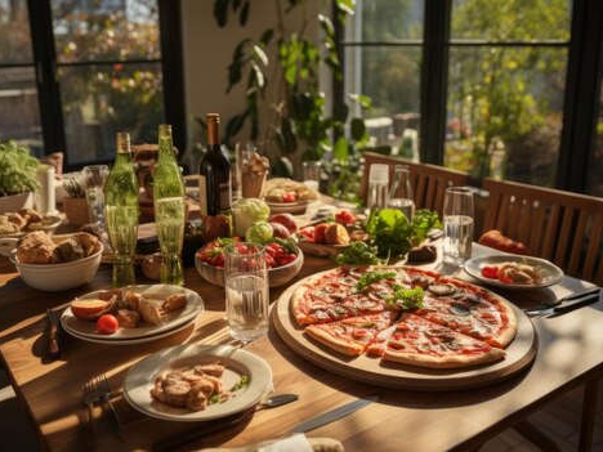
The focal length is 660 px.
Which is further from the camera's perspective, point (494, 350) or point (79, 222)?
point (79, 222)

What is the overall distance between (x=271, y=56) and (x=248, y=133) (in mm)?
585

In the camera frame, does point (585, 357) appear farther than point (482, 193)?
No

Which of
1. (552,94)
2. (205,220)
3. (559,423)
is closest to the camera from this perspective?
(205,220)

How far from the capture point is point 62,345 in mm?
1337

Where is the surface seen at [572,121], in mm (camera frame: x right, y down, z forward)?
(1276, -491, 3122)

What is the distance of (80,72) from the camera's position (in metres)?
4.48

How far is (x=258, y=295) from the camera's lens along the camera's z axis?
135cm

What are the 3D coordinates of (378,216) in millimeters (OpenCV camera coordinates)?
(221, -26, 1902)

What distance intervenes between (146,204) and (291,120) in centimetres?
234

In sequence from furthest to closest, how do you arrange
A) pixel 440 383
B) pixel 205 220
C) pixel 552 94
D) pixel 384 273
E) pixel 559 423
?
pixel 552 94 → pixel 559 423 → pixel 205 220 → pixel 384 273 → pixel 440 383

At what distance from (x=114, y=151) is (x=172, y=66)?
757 millimetres

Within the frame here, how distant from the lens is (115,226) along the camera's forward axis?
1.70 meters

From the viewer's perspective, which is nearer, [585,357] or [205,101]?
[585,357]

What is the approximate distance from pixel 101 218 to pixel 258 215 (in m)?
0.50

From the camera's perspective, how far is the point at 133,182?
5.79 feet

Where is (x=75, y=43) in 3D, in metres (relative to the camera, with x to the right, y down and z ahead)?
(-1.53, -1.24, 4.42)

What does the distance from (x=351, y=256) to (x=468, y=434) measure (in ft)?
2.48

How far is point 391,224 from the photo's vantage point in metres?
1.87

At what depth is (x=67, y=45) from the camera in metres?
4.40

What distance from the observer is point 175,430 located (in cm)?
104

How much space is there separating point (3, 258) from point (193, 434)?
119cm

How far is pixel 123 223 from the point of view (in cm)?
170
